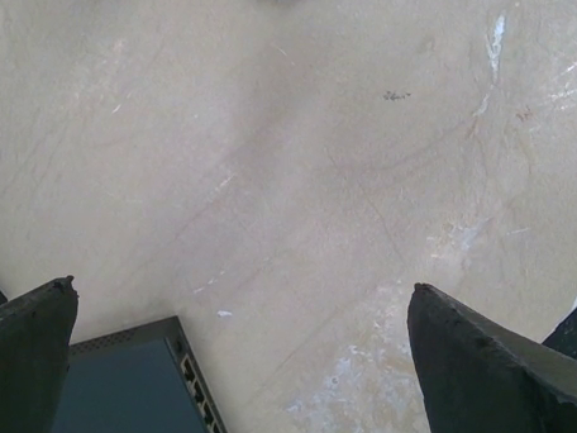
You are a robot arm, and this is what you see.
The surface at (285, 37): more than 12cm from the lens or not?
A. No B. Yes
B
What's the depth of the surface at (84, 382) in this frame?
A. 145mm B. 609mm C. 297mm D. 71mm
C
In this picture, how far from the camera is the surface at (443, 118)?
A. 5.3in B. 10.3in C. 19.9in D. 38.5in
B
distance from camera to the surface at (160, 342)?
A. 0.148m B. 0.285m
B
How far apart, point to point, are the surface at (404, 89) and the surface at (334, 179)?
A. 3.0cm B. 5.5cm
B
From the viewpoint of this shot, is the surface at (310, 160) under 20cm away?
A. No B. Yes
A
